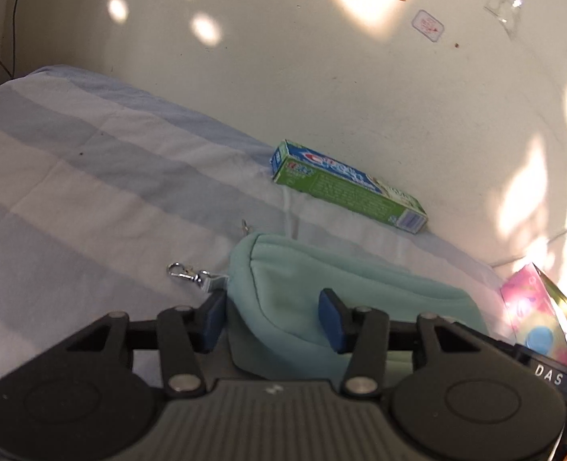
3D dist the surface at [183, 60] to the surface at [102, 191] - 19.8 cm
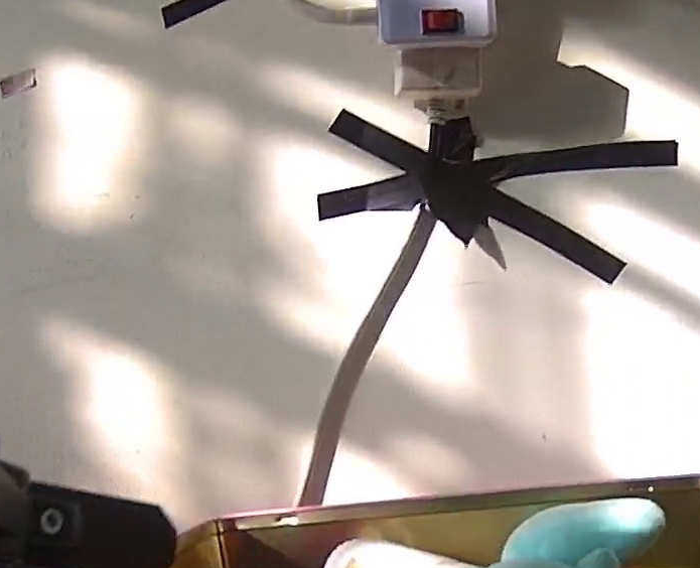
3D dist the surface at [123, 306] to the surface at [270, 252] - 10.8 cm
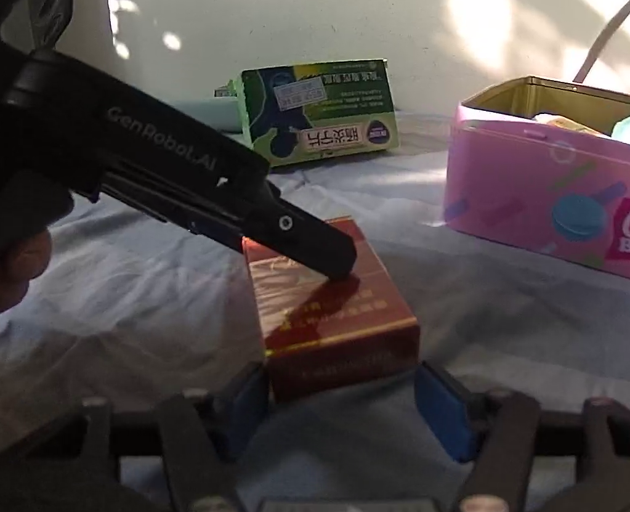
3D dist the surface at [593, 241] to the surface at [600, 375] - 8.6 cm
